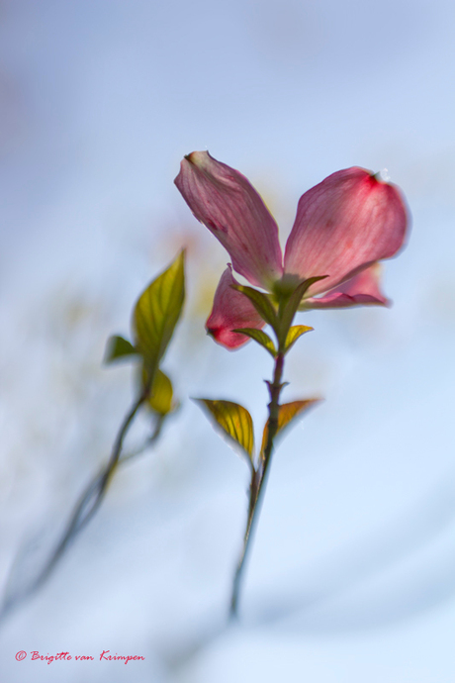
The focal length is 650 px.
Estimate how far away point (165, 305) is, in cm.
16.9
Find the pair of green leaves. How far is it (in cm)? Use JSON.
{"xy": [154, 333], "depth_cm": 16.7}
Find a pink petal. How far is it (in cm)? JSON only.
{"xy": [232, 216], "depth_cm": 17.3}
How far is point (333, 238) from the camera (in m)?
0.179
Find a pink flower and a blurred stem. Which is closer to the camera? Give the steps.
Pink flower: at (312, 244), depth: about 18.1 cm
Blurred stem: at (259, 477), depth: about 15.6 cm
Compare the depths: 15.6 < 18.1
Closer to the camera: blurred stem
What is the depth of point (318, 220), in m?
0.178
